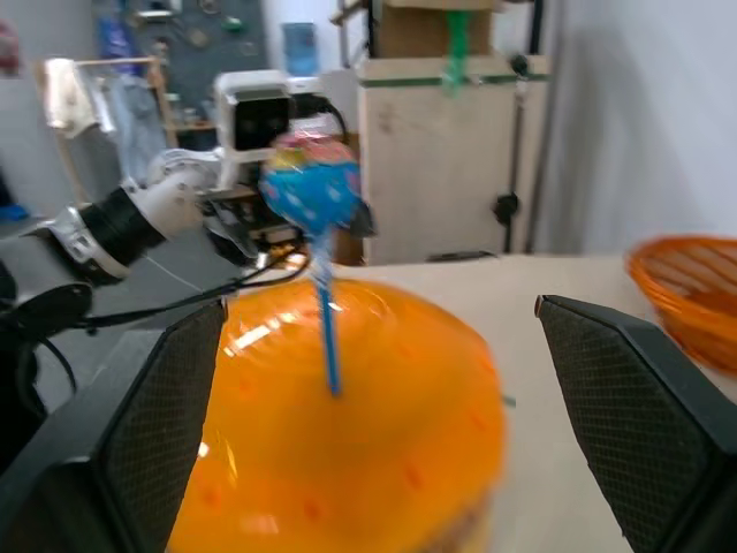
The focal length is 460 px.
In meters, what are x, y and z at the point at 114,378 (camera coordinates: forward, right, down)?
(0.066, -0.036, 0.015)

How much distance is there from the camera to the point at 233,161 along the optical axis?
0.314 metres

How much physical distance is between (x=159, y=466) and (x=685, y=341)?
483 mm

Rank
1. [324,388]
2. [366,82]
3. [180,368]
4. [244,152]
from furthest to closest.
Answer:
[366,82] > [244,152] > [324,388] > [180,368]

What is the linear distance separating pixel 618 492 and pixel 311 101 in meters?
0.292

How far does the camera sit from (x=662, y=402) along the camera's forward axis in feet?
0.210

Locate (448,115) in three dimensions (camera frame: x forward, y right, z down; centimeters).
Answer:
(89.7, 17.2, -31.9)

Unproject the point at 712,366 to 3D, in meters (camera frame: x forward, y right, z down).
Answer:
(0.416, 0.325, 0.084)

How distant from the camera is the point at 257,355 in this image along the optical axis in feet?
0.594

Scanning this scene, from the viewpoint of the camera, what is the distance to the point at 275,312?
0.663 feet

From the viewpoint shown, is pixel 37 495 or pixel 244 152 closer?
pixel 37 495

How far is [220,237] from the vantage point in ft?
1.173

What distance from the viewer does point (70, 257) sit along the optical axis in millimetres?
346

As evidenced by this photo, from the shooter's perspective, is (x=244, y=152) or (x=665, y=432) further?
(x=244, y=152)

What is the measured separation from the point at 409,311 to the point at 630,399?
0.120 m

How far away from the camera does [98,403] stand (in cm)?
6.2

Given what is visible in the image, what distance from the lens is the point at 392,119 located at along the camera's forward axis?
2.980ft

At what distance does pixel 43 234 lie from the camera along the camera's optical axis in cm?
34.6

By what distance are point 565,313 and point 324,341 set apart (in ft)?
0.325

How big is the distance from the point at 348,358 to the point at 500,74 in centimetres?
82.7

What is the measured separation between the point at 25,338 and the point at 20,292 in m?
0.034

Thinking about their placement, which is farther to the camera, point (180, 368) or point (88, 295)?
point (88, 295)

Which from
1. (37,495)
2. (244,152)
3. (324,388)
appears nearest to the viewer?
(37,495)
